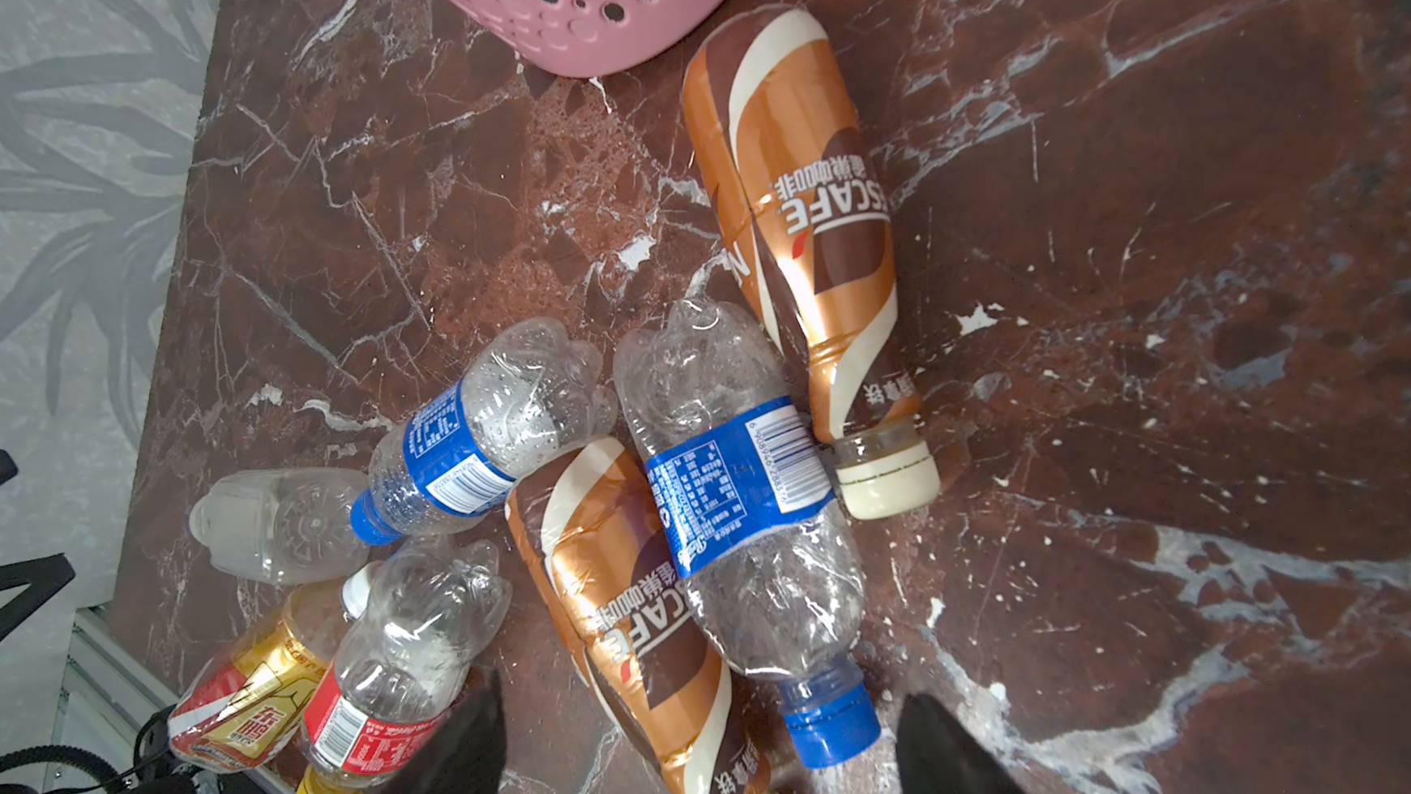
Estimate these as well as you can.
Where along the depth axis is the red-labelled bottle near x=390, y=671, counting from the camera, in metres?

About 0.246 metres

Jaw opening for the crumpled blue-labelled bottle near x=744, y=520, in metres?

About 0.060 metres

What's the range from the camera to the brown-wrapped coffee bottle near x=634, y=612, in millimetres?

About 192 millimetres

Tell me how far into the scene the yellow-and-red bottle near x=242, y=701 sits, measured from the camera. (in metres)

About 0.290 metres

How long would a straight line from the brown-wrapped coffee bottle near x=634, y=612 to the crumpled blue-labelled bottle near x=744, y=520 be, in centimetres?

About 4.9 centimetres

